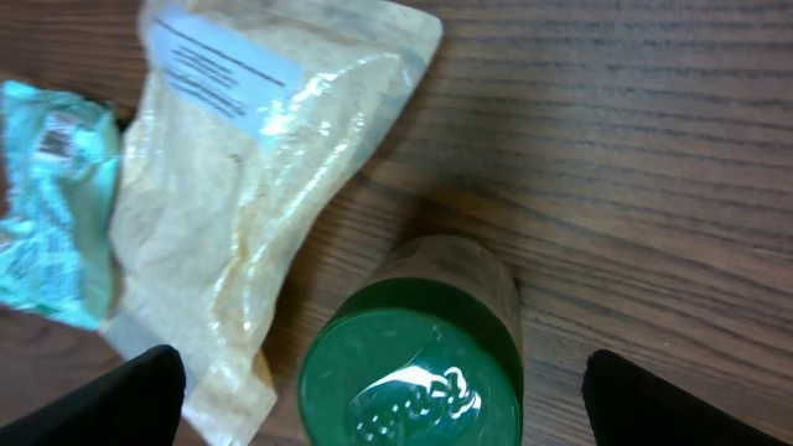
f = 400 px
Input: Estimate how much forward motion is left before the fingertips draw even with the teal packet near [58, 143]. Reply in plain English.
Output: 12.4 centimeters along the approach axis.
Input: Which way must you shift to be aligned with the teal packet: left or right? Reply in plain English.
Output: The answer is left.
Input: you need to point at the teal packet - up or down in your camera picture? Reply in plain English.
Output: Move the hand up.
